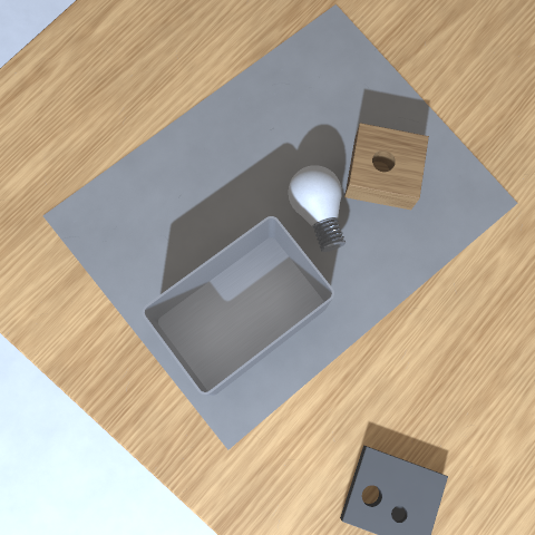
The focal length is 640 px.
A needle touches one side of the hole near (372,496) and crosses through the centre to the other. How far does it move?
1.8 cm

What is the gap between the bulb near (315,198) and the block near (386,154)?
0.6 cm

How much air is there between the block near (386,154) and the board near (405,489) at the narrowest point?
23.5 cm

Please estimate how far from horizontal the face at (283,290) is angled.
0°

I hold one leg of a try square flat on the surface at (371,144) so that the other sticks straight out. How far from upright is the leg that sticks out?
0°

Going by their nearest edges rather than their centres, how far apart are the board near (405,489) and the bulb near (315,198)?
18.4 cm

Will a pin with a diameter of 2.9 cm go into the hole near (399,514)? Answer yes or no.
No

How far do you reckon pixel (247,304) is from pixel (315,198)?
12.1 cm

